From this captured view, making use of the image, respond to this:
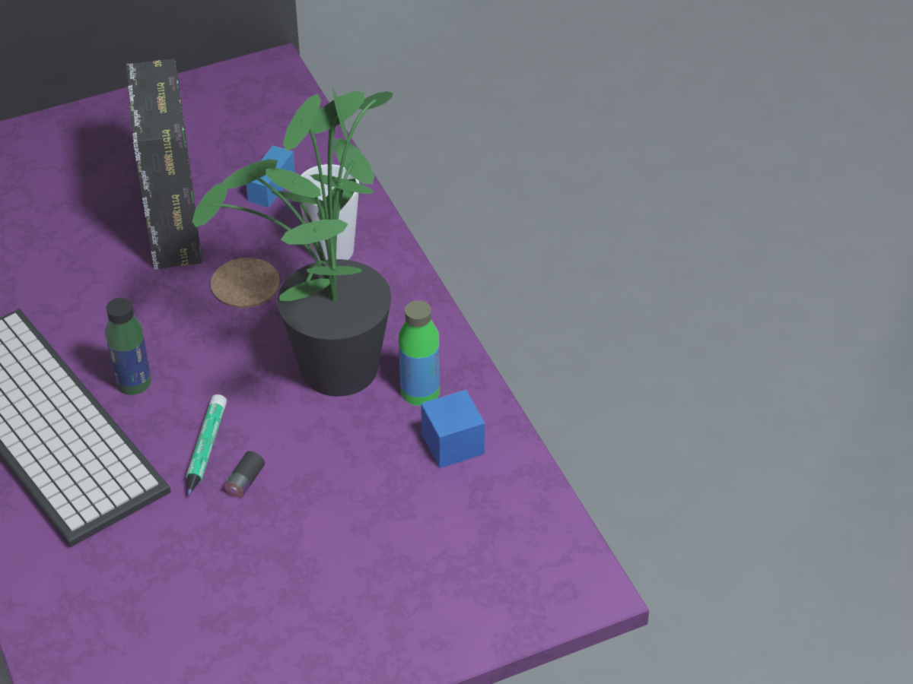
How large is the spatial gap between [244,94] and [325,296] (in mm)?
551

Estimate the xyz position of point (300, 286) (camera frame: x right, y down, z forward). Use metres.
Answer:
(-0.168, -0.060, 2.053)

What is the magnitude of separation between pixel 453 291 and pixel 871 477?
0.78 m

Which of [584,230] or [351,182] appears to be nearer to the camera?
[351,182]

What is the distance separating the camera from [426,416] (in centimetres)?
218.0

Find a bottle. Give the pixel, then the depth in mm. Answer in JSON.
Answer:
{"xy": [418, 355], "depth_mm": 2196}

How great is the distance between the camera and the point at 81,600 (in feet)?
6.78

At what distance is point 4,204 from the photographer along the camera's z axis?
2507mm

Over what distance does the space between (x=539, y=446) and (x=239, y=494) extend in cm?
35.0

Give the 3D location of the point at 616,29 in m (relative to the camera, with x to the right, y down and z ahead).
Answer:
(0.319, -0.624, 3.799)

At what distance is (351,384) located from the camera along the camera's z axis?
225.2 centimetres

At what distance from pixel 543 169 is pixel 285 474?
1446 millimetres

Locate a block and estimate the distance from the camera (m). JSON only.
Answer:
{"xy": [453, 429], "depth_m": 2.159}

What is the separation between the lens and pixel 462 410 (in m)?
2.18

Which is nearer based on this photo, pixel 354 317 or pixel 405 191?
pixel 354 317

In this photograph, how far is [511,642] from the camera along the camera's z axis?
2.02 metres

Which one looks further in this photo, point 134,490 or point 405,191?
point 405,191

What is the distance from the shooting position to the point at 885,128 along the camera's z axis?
358.5 cm

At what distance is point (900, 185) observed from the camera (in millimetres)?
3474
